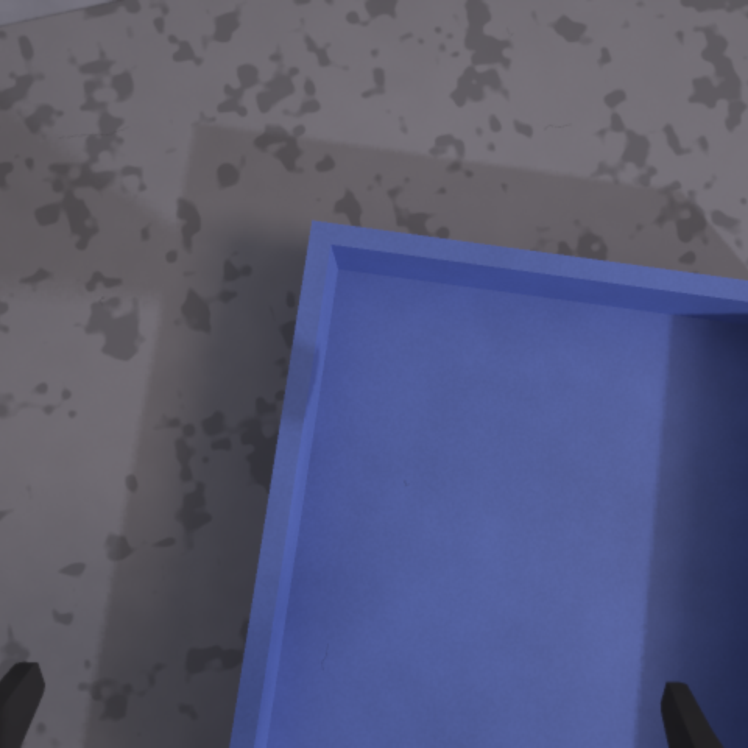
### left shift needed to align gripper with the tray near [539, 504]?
nope

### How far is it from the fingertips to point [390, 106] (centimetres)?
roughly 13.3cm

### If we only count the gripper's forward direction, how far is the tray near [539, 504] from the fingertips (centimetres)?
5.9cm forward.

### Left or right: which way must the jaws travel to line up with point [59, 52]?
Confirmed: left.

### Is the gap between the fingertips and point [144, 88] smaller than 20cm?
yep

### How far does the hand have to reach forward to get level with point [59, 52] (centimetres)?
About 12.1cm.

